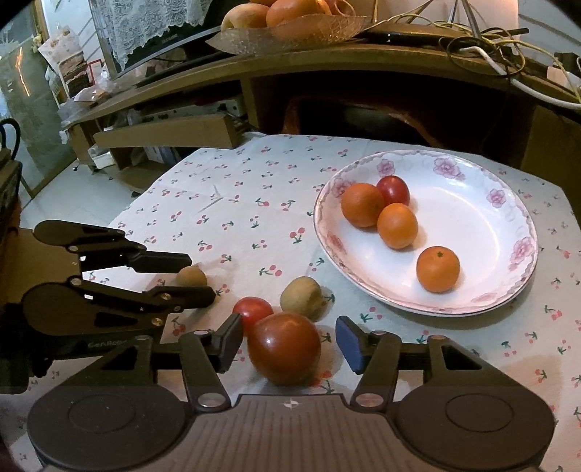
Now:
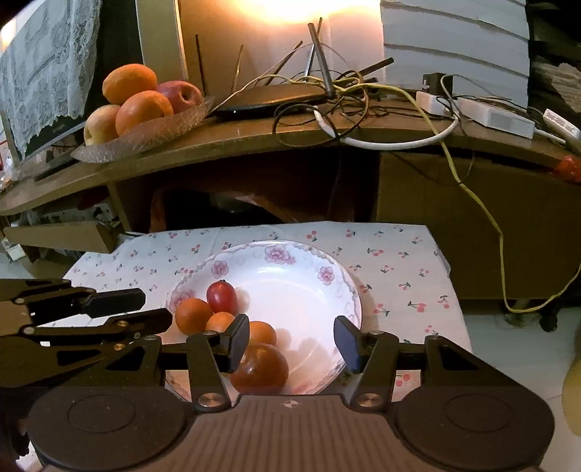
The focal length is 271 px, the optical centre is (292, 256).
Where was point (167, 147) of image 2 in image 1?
[325, 47]
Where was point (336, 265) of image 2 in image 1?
[508, 190]
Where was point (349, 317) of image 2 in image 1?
[524, 237]
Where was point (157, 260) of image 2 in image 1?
[295, 158]
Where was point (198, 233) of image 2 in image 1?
[344, 140]
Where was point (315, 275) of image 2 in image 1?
[484, 196]
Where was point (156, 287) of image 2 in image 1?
[298, 180]
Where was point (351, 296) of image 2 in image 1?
[525, 220]
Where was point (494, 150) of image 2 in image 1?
out of view
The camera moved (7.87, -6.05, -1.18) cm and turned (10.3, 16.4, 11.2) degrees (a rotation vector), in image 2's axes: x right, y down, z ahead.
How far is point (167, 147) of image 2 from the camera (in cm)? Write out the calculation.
In image 1: (325, 47)
Lens distortion: too large to triangulate
Depth ≈ 30.3 cm
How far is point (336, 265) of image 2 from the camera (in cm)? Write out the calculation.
In image 1: (508, 190)
Lens distortion: too large to triangulate
Depth ≈ 23.9 cm
